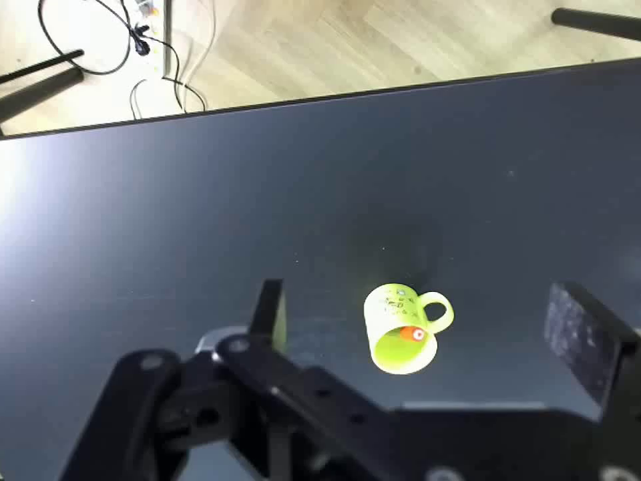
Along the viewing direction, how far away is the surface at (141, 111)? 133.5 centimetres
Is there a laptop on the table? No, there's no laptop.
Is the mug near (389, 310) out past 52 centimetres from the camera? yes
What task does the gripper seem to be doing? Probably reaching for a mug
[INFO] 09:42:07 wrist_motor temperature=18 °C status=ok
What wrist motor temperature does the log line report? The log reports a wrist motor temperature of 18 °C.
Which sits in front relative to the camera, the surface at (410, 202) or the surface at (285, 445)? the surface at (285, 445)
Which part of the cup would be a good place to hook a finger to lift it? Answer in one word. Handle
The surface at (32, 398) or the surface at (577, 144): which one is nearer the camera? the surface at (577, 144)
